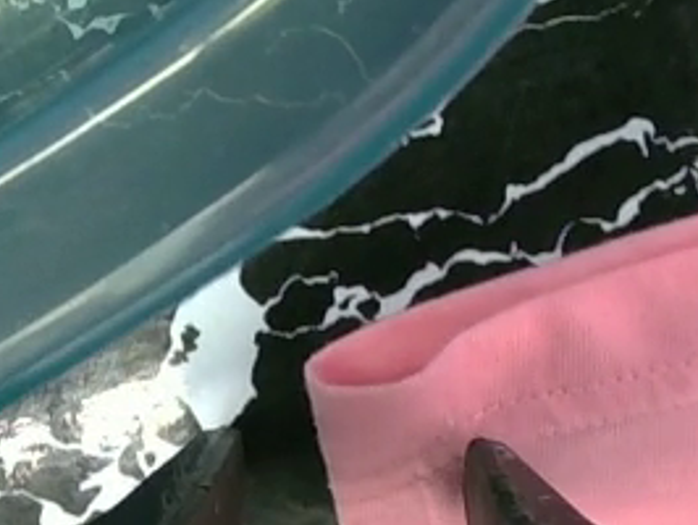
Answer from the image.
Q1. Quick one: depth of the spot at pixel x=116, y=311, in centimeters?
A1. About 14.8 cm.

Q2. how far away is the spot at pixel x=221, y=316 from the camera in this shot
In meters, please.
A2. About 0.148 m.

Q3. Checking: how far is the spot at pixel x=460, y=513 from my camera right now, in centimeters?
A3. About 15.1 cm.

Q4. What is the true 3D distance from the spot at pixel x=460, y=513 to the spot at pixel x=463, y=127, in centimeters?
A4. About 5.7 cm.

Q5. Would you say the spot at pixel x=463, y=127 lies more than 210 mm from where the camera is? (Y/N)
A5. N.

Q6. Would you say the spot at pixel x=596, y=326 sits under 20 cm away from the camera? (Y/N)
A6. Y.

